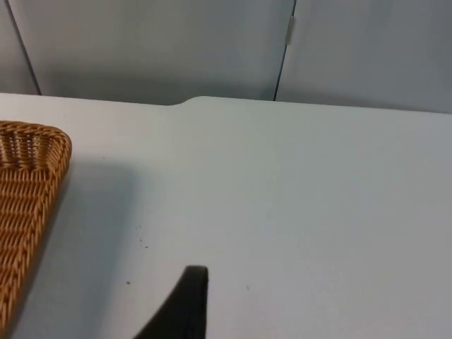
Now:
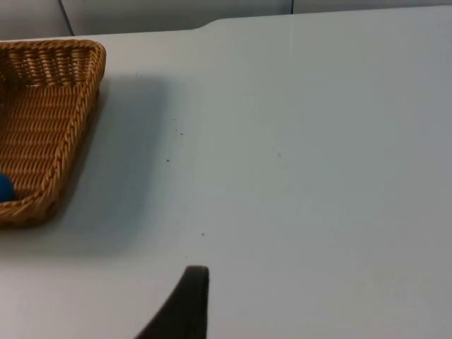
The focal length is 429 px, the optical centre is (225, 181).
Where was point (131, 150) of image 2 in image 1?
[89, 265]
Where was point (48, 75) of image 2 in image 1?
[3, 155]
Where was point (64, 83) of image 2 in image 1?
[21, 166]
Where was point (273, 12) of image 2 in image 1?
[254, 90]
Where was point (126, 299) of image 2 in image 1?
out of view
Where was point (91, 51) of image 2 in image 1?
[55, 141]
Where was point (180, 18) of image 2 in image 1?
[156, 84]
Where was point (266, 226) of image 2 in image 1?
out of view
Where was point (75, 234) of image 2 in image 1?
out of view
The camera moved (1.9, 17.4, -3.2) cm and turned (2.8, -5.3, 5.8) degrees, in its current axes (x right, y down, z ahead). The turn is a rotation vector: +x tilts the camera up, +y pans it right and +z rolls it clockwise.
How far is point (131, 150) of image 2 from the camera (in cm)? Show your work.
Same point in image 1: (89, 265)
Lens distortion: small
Without the rotation = (89, 265) rotated by (-2.8, 5.3, -5.8) degrees = (140, 296)
Disparity in y = 296 − 150 = 146 px
Pixels from centre = 296 − 181 = 115 px
Depth = (focal length × move down − pixels from centre × move ahead) ÷ disparity = (429 × 17.4 − 115 × (-3.2)) ÷ 146 = (7464.6 − (-368)) ÷ 146 = 7832.6 ÷ 146 = 53.6 cm
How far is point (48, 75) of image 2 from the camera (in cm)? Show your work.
Same point in image 1: (3, 155)
Lens distortion: small
Without the rotation = (3, 155) rotated by (-2.8, 5.3, -5.8) degrees = (51, 196)
Disparity in y = 196 − 75 = 121 px
Pixels from centre = 196 − 181 = 15 px
Depth = (focal length × move down − pixels from centre × move ahead) ÷ disparity = (429 × 17.4 − 15 × (-3.2)) ÷ 121 = (7464.6 − (-48)) ÷ 121 = 7512.6 ÷ 121 = 62.1 cm
